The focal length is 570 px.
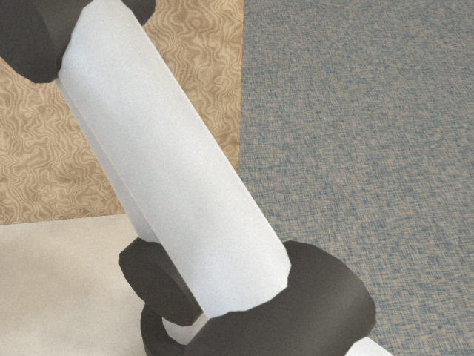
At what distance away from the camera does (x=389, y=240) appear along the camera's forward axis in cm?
165.4

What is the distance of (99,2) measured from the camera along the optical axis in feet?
1.10

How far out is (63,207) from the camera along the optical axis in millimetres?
648

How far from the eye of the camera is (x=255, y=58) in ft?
7.46

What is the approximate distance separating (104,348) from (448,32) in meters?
2.29

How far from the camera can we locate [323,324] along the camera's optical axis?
1.000 ft

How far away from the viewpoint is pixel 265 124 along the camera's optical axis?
2.00m

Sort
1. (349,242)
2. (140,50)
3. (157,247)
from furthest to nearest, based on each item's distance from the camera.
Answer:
1. (349,242)
2. (157,247)
3. (140,50)

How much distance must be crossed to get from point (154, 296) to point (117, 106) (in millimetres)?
188

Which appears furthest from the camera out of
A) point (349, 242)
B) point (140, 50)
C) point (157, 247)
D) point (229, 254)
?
point (349, 242)

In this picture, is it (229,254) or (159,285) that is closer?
(229,254)

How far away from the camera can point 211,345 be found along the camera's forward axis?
0.29 m

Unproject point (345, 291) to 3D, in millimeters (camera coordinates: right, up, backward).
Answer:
(61, -64, -319)

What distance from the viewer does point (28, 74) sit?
360 mm

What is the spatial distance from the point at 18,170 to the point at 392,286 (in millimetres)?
1192

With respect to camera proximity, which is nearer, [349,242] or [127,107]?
[127,107]

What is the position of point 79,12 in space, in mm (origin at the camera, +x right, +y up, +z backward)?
(-91, 96, -328)

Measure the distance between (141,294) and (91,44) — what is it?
225 mm

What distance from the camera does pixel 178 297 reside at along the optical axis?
1.392ft

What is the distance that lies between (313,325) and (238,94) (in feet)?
1.02

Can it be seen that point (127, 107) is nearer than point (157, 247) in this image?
Yes

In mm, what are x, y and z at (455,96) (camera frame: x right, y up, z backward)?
(820, 308, -2132)
